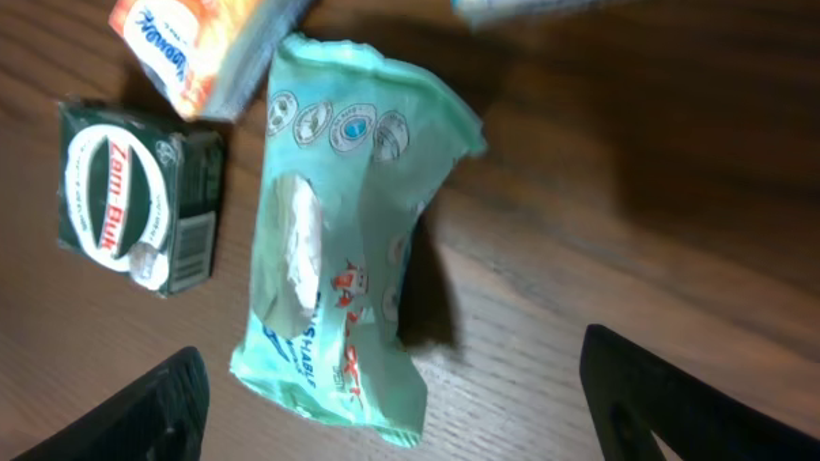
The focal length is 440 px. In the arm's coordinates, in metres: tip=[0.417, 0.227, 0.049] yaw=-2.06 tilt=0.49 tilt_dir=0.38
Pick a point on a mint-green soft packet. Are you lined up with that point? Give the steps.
Mint-green soft packet: at (374, 129)
Where the gripper would land: (446, 300)
Gap right in the image ≈ -0.009 m
Gap up in the image ≈ 0.054 m
Image right, in the arm's axes = (cos(yaw), sin(yaw)) = (cos(-2.06), sin(-2.06)) = (-0.470, -0.883)
Image up, in the arm's axes = (-sin(yaw), cos(yaw)) = (0.883, -0.470)
Move = gap right * image right + gap up * image up = -0.009 * (-0.470, -0.883) + 0.054 * (0.883, -0.470) = (0.052, -0.017) m
New position = tip + move = (0.417, 0.227) + (0.052, -0.017) = (0.469, 0.210) m
Length of the move = sqrt(0.052^2 + (-0.017)^2) = 0.055 m
Lined up (within 0.02 m)? 0.055 >= 0.02, so no
